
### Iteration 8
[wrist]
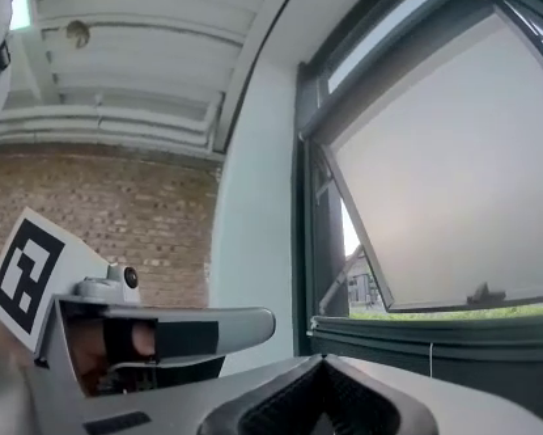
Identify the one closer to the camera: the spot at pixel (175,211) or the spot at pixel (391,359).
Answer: the spot at pixel (391,359)
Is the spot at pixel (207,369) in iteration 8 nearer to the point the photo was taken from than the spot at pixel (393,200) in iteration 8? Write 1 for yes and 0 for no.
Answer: 1

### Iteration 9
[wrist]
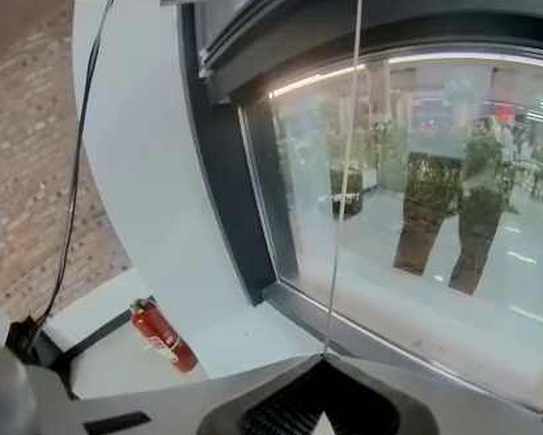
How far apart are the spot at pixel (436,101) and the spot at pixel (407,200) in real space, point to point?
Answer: roughly 0.165 metres
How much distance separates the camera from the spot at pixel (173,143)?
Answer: roughly 0.486 metres
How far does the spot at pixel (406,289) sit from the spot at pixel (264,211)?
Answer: roughly 0.443 metres

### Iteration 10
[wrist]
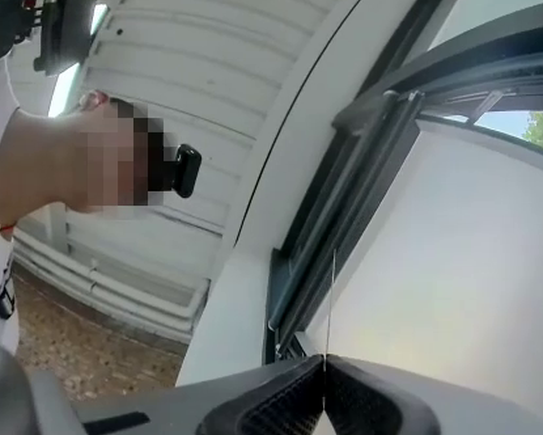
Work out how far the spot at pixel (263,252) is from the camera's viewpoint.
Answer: roughly 1.351 metres
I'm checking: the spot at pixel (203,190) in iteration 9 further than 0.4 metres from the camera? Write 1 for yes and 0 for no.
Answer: 1
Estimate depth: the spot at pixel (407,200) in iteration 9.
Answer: roughly 0.294 metres
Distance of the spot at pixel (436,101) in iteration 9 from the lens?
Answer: roughly 0.210 metres
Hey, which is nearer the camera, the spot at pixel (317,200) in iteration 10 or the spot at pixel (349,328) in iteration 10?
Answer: the spot at pixel (349,328) in iteration 10
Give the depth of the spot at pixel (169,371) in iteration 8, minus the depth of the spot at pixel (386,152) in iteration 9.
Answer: -0.193 metres
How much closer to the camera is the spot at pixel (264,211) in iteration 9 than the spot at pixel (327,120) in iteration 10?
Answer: 0.529 metres
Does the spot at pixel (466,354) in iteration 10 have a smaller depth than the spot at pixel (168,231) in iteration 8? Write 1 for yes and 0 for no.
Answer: 1
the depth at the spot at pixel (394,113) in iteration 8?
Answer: roughly 0.560 metres
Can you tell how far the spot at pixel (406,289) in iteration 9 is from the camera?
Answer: roughly 0.331 metres
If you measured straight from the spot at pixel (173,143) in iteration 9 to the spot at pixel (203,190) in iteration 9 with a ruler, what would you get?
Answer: roughly 0.139 metres
